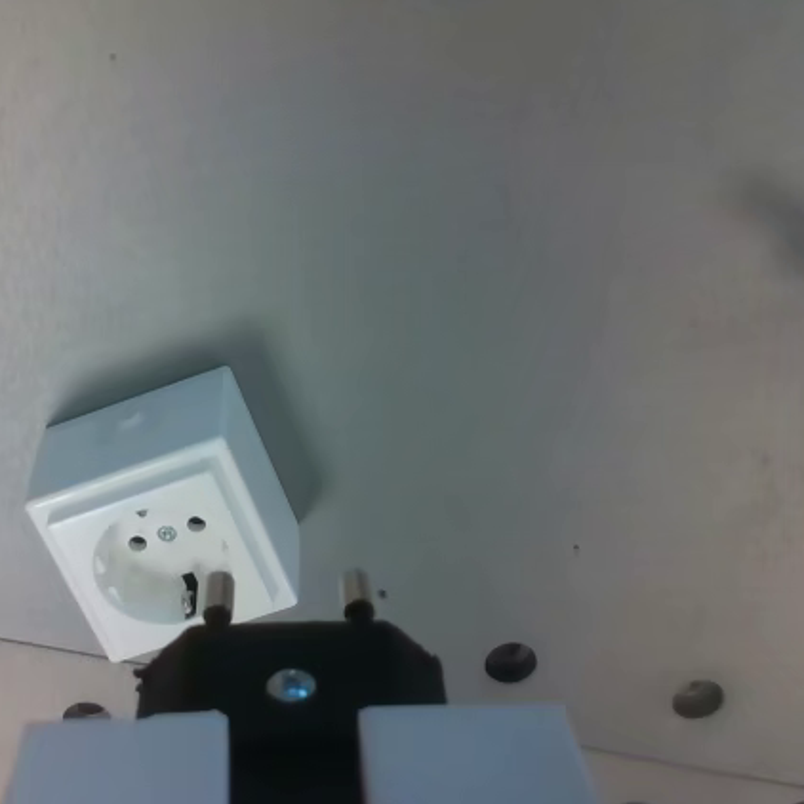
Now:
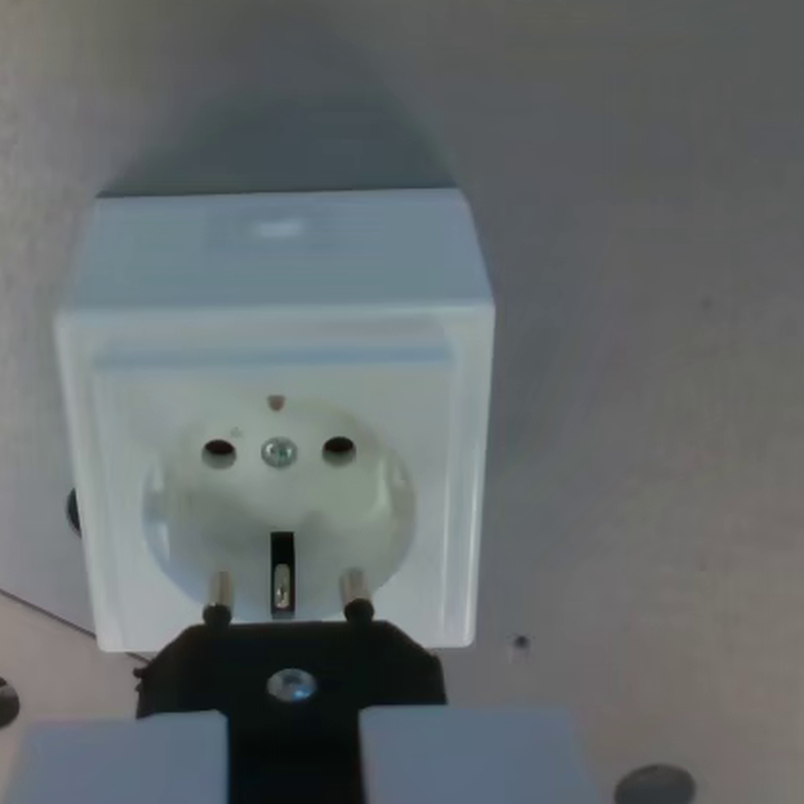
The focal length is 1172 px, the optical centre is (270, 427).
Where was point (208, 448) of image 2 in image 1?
[132, 542]
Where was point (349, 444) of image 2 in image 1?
[199, 519]
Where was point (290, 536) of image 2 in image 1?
[192, 574]
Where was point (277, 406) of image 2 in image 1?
[143, 515]
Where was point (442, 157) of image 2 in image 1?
[210, 354]
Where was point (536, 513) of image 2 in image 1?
[351, 519]
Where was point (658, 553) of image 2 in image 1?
[432, 521]
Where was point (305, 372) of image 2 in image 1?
[147, 496]
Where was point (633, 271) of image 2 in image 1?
[336, 378]
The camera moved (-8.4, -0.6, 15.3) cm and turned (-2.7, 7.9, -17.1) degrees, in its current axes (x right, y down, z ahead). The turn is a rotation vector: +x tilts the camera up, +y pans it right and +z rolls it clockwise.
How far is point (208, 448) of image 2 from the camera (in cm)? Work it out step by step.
Same point in image 1: (132, 542)
Lens distortion: small
Corrected for the turn = (132, 542) rotated by (2.7, -7.9, 17.1) degrees = (-53, 418)
Parallax in x = -53 - 208 = -261 px
Pixels from centre = -53 - 270 = -323 px
Depth = (focal length * move right - pixels from centre * move ahead) / parallax = (1172 * (-8.4) - (-323) * 15.3) / (-261) = (-9844.8 - (-4941.9)) / (-261) = -4902.9 / (-261) = 18.8 cm
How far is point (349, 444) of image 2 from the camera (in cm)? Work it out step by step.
Same point in image 1: (199, 519)
Lens distortion: small
Corrected for the turn = (199, 519) rotated by (2.7, -7.9, 17.1) degrees = (21, 416)
Parallax in x = 21 - 349 = -328 px
Pixels from centre = 21 - 270 = -249 px
Depth = (focal length * move right - pixels from centre * move ahead) / parallax = (1172 * (-8.4) - (-249) * 15.3) / (-328) = (-9844.8 - (-3809.7)) / (-328) = -6035.1 / (-328) = 18.4 cm
